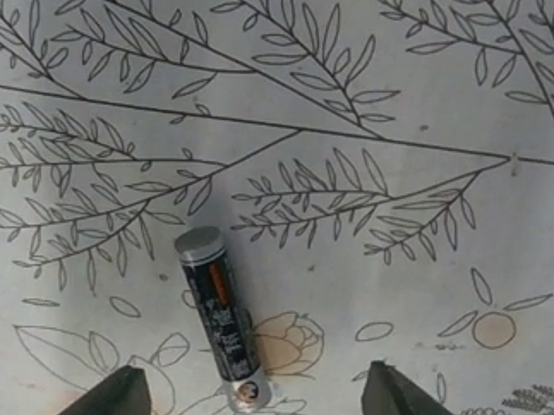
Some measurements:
Question: Tell me if the spot at pixel 455,84 is beyond 8 cm from the camera. (Y/N)
Answer: Y

Question: Tell me if the spot at pixel 407,352 is beyond 11 cm from the camera. (Y/N)
Answer: Y

Question: Tell me if the spot at pixel 47,275 is beyond 7 cm from the camera. (Y/N)
Answer: Y

Question: Tell me if the spot at pixel 228,222 is beyond 6.7 cm from the camera. (Y/N)
Answer: Y

Question: Tell me if the spot at pixel 379,369 is beyond 23 cm from the camera. (Y/N)
Answer: N

Question: Tell me if the spot at pixel 247,335 is beyond 22 cm from the camera. (Y/N)
Answer: N

Question: need distance the spot at pixel 47,275 to the spot at pixel 407,352
Give it in cm.
Answer: The spot at pixel 47,275 and the spot at pixel 407,352 are 8 cm apart.

